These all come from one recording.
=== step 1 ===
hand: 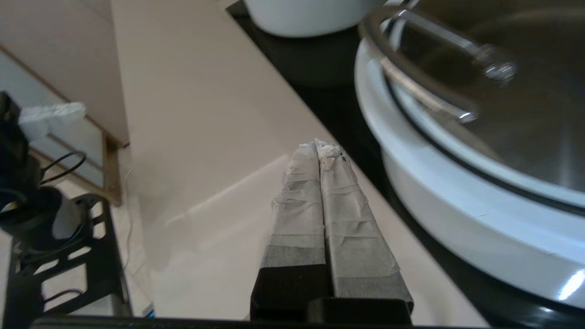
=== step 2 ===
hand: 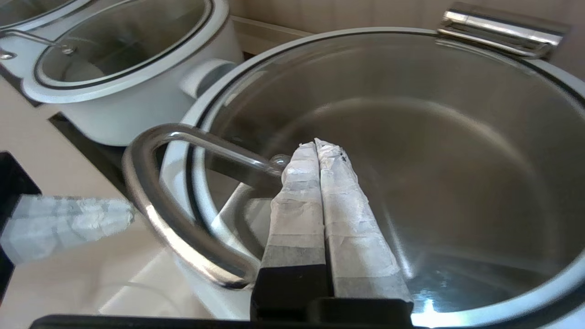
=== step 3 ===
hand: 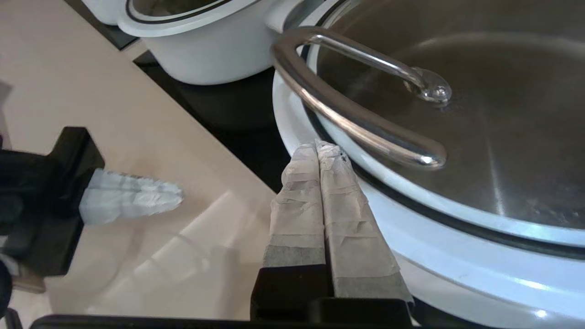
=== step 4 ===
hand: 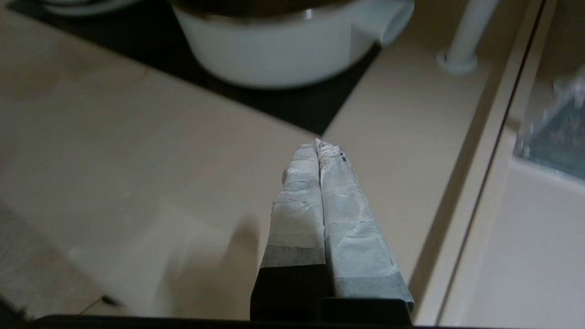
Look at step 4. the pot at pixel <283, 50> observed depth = 35.0 centimeters.
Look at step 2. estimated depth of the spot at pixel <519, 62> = 27.0 centimeters.
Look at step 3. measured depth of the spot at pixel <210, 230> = 33.3 centimeters.
